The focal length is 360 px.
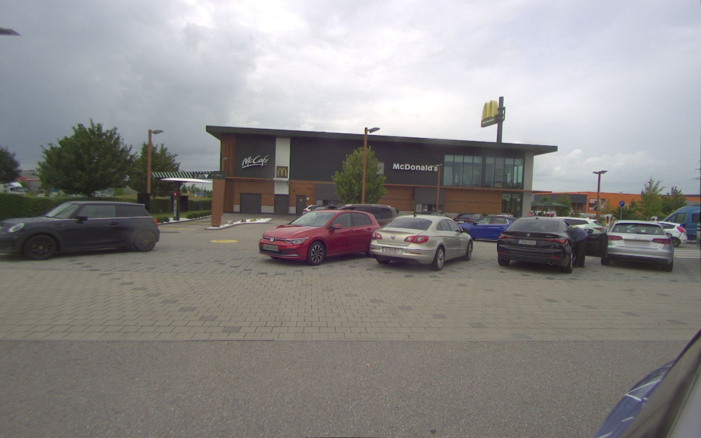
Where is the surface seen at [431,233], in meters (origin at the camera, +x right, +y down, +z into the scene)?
(2.12, 0.44, 9.04)

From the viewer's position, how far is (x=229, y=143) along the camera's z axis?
41130 mm

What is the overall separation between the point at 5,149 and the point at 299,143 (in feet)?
154

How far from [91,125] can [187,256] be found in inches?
852

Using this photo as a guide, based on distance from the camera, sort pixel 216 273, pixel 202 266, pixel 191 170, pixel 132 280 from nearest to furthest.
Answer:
pixel 132 280 < pixel 216 273 < pixel 202 266 < pixel 191 170

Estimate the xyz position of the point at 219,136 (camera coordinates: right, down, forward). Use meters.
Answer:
(-15.20, -9.01, 43.48)

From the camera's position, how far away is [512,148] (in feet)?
144

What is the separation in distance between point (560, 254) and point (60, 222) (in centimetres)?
1258

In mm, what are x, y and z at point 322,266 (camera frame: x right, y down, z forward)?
(-581, 1253, 9180)

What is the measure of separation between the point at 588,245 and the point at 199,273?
35.3 ft

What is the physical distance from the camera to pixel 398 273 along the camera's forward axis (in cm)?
856

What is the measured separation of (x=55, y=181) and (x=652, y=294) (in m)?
30.9

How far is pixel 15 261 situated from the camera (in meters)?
8.29

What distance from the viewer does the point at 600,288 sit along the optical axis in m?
7.69

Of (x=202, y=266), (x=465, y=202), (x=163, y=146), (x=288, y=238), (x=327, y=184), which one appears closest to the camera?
(x=202, y=266)

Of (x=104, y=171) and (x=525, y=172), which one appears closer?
(x=104, y=171)

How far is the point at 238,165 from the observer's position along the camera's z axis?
1629 inches

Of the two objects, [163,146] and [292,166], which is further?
[292,166]

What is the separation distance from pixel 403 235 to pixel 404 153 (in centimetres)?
3543

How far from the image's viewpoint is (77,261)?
339 inches

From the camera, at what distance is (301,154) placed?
138 ft

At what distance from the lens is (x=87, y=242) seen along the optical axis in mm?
9557

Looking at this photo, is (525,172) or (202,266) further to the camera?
(525,172)
